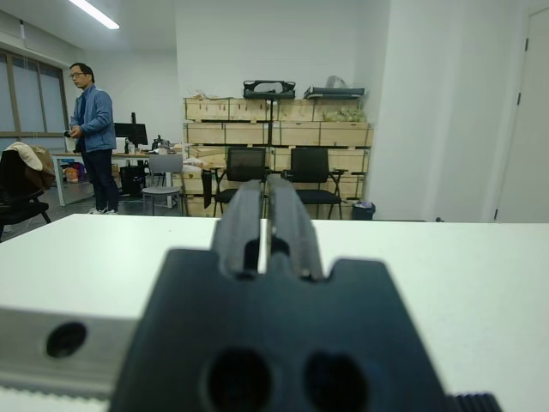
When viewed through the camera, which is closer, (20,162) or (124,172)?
(20,162)

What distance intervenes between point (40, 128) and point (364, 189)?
194.24 inches

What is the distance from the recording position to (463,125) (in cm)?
232.2

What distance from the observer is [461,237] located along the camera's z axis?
555 mm

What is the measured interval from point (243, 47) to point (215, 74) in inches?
16.95

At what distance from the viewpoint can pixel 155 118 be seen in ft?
13.57

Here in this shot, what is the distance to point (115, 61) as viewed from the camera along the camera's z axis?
4.01 m

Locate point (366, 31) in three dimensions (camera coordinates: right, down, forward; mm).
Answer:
(1114, -1830, 2616)

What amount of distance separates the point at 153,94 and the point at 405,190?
12.697 feet

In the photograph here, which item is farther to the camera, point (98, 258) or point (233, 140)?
point (233, 140)

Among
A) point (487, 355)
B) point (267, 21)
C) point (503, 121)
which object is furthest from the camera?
point (267, 21)

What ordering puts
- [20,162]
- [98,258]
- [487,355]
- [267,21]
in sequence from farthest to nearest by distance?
1. [267,21]
2. [20,162]
3. [98,258]
4. [487,355]

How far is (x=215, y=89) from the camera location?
303.8cm

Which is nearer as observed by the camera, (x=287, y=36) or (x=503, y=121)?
(x=503, y=121)

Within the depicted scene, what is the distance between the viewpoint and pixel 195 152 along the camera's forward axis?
2.78 metres

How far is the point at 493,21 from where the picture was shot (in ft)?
6.91

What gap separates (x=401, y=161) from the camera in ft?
8.04

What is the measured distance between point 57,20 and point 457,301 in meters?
5.10

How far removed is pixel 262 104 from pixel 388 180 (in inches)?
59.76

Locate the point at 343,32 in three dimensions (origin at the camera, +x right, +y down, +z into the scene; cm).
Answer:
(93.7, -195.3, 281.1)

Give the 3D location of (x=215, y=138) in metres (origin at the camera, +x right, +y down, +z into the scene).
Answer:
(-0.490, -0.768, 2.829)

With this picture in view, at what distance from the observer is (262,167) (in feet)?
8.43

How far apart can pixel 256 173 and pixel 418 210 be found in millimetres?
1646
